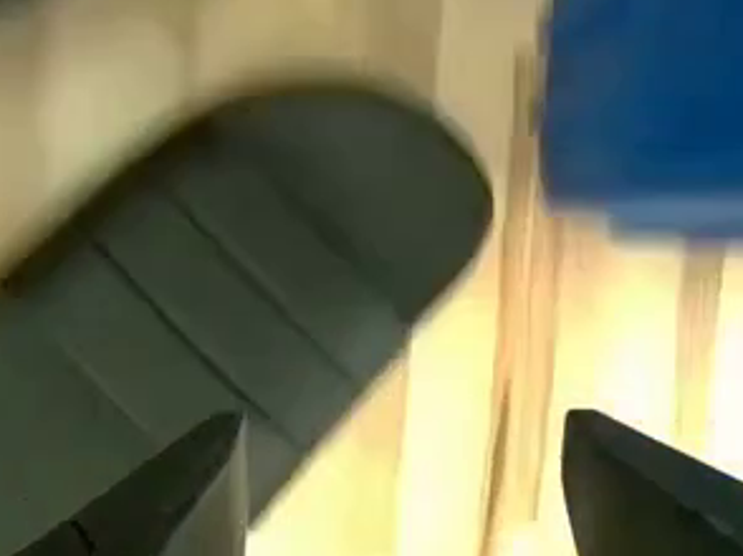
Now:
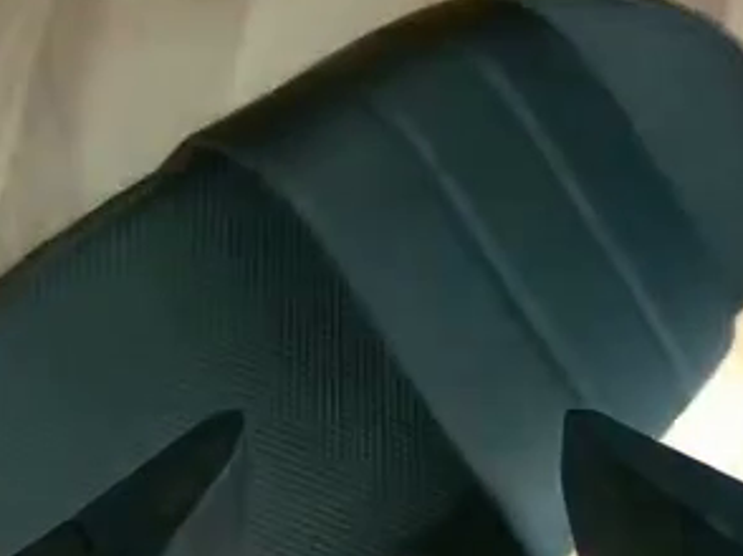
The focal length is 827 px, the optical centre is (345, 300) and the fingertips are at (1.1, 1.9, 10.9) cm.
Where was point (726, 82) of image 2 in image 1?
[409, 143]
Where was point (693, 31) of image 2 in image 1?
[377, 111]
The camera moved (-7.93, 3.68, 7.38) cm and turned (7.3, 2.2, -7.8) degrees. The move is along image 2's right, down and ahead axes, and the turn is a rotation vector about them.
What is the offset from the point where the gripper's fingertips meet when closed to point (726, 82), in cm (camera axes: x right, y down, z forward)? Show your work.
In image 1: (409, 143)
Lens distortion: small
Without the rotation = (409, 143) rotated by (-7.3, -2.2, 7.8) degrees = (390, 258)
Shift in x = 390 - 726 = -336 px
Pixels from centre = 390 - 345 = 45 px
Depth = (focal length * move right - pixels from centre * move ahead) / shift = (827 * (-7.93) - 45 * 7.38) / (-336) = (-6558.11 - 332.1) / (-336) = -6890.21 / (-336) = 20.5 cm
Right of the camera = (x - centre x) * depth / focal length = (726 - 345) * 20.5 / 827 = 9.4 cm
Down from the camera = (y - centre y) * depth / focal length = (82 - 300) * 20.5 / 827 = -5.4 cm
From the fingertips = (right, down, depth) - fingertips = (9.4, -5.4, 20.5) - (1.1, 1.9, 10.9) = (8.3, -7.3, 9.6) cm
If I closed now, would that point be between the fingertips? no
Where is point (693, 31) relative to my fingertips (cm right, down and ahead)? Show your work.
In image 1: (377, 111)
Lens distortion: small
Without the rotation = (377, 111) rotated by (-7.3, -2.2, 7.8) degrees = (363, 223)
Shift in x = 363 - 693 = -330 px
Pixels from centre = 363 - 345 = 18 px
Depth = (focal length * move right - pixels from centre * move ahead) / shift = (827 * (-7.93) - 18 * 7.38) / (-330) = (-6558.11 - 132.84) / (-330) = -6690.95 / (-330) = 20.3 cm
Right of the camera = (x - centre x) * depth / focal length = (693 - 345) * 20.3 / 827 = 8.5 cm
Down from the camera = (y - centre y) * depth / focal length = (31 - 300) * 20.3 / 827 = -6.6 cm
From the fingertips = (right, down, depth) - fingertips = (8.5, -6.6, 20.3) - (1.1, 1.9, 10.9) = (7.4, -8.5, 9.4) cm
If I closed now, would that point be between the fingertips? no
